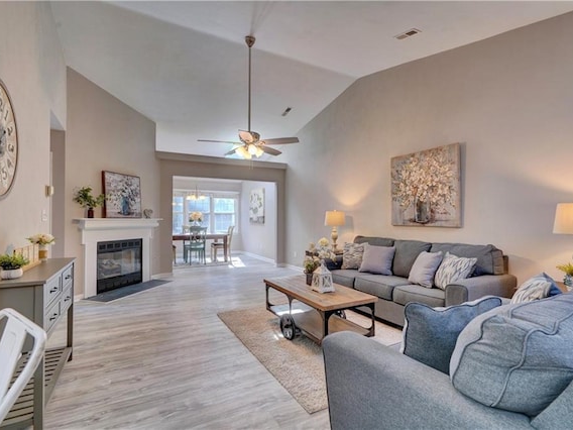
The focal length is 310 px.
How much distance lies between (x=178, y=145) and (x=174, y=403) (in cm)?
672

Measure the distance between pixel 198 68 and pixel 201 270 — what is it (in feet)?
14.6

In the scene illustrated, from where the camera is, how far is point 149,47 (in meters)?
4.14

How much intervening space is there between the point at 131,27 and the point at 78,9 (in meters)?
0.56

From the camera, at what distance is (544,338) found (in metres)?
0.86

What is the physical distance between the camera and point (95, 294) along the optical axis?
4.86 m

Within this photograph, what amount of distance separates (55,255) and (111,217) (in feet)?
3.43

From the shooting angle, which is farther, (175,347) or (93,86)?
(93,86)

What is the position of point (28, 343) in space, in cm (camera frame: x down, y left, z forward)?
(76, 152, 177)

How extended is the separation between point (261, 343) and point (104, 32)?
4213mm

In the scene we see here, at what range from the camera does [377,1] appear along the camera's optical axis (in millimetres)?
3055

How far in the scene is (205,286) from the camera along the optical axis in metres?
5.59

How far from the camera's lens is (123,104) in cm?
546

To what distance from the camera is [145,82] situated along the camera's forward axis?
16.0 feet

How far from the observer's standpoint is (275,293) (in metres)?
5.09

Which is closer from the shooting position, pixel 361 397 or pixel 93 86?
pixel 361 397

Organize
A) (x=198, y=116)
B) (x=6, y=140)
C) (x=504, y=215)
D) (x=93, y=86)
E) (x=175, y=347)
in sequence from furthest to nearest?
(x=198, y=116) → (x=93, y=86) → (x=504, y=215) → (x=175, y=347) → (x=6, y=140)

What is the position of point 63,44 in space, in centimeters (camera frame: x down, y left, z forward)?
(-222, 292, 394)

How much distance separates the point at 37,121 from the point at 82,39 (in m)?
1.68

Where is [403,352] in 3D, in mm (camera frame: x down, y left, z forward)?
(591, -499, 1319)

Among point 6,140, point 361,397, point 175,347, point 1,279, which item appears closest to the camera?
point 361,397

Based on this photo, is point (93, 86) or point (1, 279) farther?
point (93, 86)

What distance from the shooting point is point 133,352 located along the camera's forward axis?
285 centimetres
